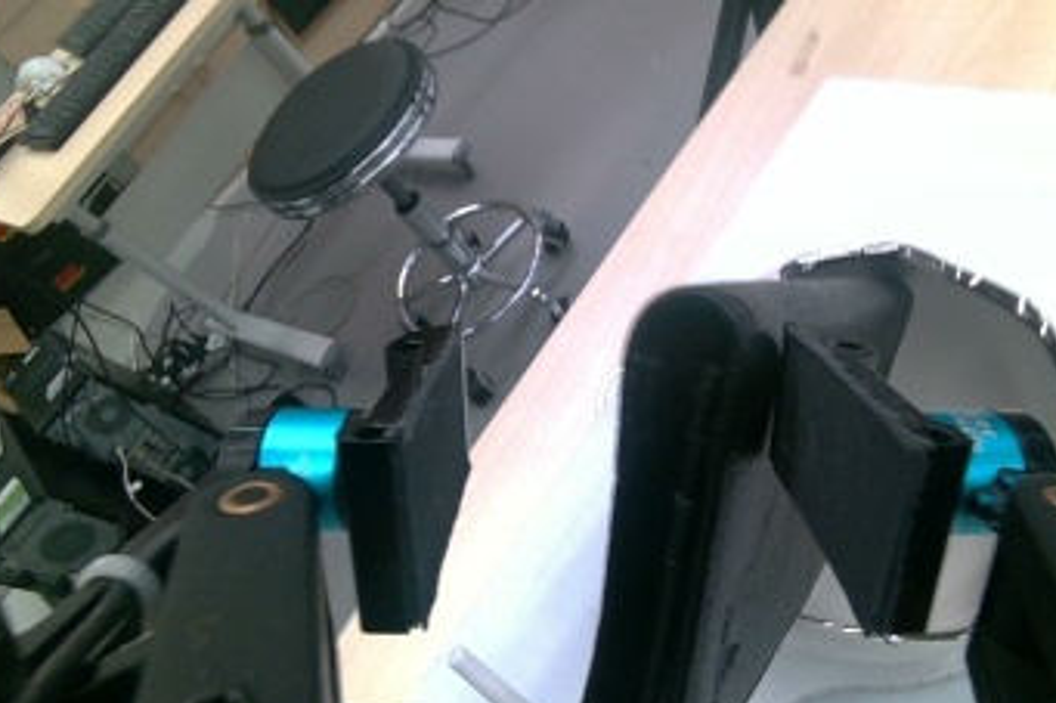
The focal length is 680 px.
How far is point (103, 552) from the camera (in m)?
1.212
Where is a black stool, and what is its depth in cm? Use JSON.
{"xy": [339, 137], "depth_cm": 90.7}
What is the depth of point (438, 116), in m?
1.821
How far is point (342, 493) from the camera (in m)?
0.080
